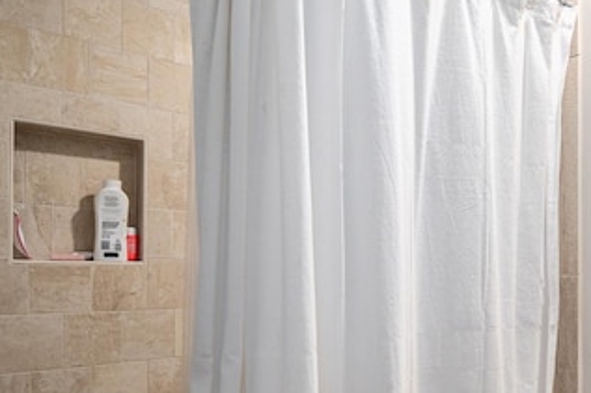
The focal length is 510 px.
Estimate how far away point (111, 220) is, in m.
1.600
